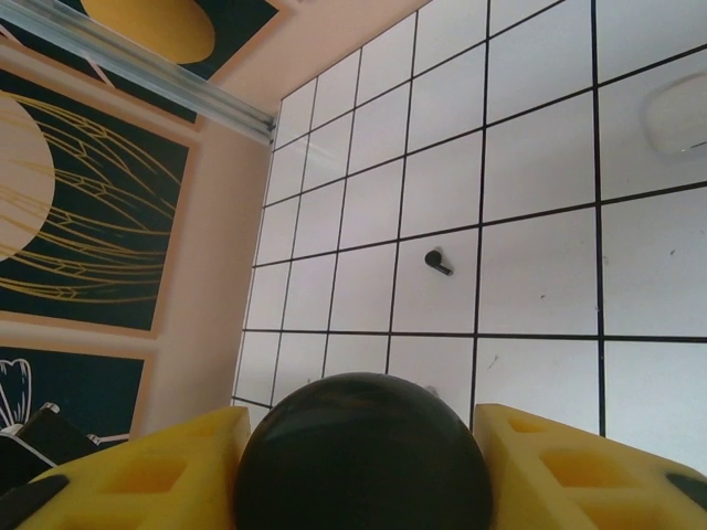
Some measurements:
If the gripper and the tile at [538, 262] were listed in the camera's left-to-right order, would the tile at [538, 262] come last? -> yes
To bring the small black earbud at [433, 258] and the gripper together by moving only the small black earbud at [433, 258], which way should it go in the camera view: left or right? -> left
